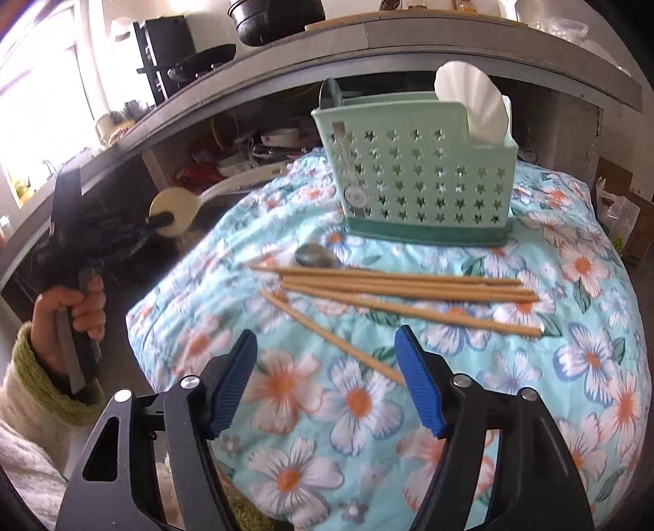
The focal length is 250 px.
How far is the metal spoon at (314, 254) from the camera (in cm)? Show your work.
True span ≈ 4.4 cm
Edges: (294, 254), (336, 256)
Span in the image = √((336 − 294)² + (256 − 254)²) = 42 px
Depth = focal length × true span ÷ span in the image = 250 × 4.4 ÷ 42 = 26.2 cm
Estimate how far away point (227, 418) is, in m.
0.071
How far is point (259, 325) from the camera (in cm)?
21.4
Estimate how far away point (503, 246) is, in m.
0.202
